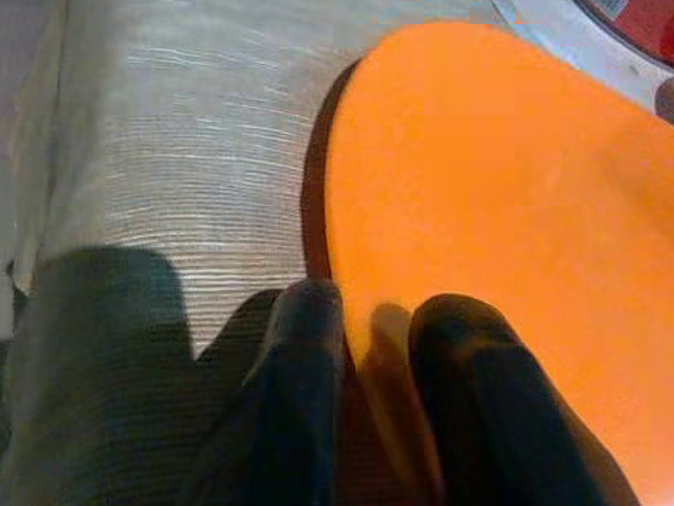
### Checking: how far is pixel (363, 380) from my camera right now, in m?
about 0.102 metres

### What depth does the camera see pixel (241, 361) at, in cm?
about 10.4 centimetres

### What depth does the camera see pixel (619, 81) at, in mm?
about 292 millimetres

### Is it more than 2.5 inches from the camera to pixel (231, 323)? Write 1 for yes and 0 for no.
1

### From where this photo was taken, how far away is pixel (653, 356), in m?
about 0.154 metres

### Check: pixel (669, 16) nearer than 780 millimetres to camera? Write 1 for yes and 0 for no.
1

